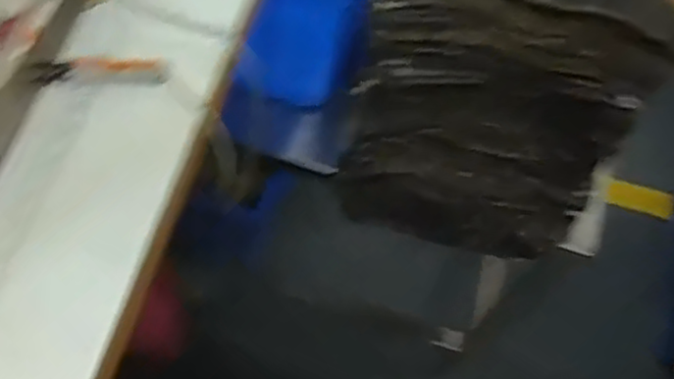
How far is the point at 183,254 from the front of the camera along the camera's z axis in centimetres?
115.0

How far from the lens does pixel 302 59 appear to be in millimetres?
803

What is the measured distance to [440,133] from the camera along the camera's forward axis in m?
0.678

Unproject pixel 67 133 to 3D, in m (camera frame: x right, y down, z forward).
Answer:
(-0.197, -0.041, 0.495)

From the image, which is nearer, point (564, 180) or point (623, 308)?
point (564, 180)

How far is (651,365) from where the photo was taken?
3.946ft

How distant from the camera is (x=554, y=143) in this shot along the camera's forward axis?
2.151 feet

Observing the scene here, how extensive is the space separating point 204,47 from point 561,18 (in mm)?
270

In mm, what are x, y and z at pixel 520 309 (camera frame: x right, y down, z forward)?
(314, 216, 1277)

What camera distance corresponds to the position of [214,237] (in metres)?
1.152

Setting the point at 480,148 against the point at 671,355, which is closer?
the point at 480,148

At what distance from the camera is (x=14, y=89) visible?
1.652ft

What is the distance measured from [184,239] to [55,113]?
66.2cm

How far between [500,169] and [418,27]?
16.4cm

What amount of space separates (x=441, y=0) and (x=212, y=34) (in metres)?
0.185

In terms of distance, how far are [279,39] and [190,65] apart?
0.246 meters

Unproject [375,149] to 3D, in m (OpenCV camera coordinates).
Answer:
(0.033, -0.037, 0.719)

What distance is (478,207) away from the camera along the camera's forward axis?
2.432 ft

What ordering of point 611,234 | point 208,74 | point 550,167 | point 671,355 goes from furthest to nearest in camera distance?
point 611,234, point 671,355, point 550,167, point 208,74

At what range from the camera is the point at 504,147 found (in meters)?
0.671

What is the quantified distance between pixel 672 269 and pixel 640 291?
0.252 ft

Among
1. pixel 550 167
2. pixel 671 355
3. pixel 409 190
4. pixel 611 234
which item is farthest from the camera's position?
pixel 611 234

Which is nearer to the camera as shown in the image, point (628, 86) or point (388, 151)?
point (628, 86)
